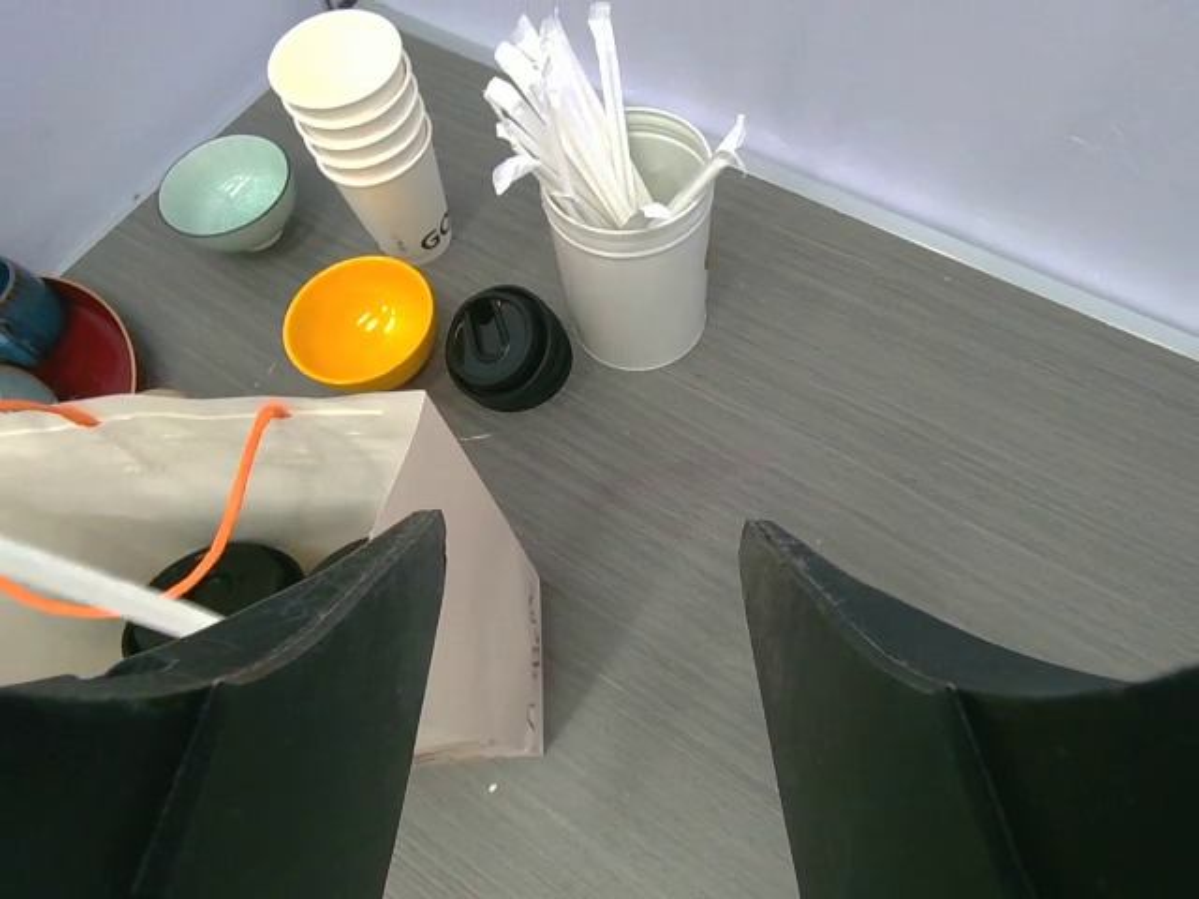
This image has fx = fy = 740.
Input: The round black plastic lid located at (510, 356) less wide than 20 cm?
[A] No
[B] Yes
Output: B
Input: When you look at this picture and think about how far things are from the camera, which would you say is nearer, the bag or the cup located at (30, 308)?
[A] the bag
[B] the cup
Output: A
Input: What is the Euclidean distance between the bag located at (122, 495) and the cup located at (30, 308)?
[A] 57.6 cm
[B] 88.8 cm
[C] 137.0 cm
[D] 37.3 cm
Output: D
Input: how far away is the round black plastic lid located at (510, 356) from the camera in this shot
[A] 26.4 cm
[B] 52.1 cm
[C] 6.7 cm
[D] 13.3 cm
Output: B
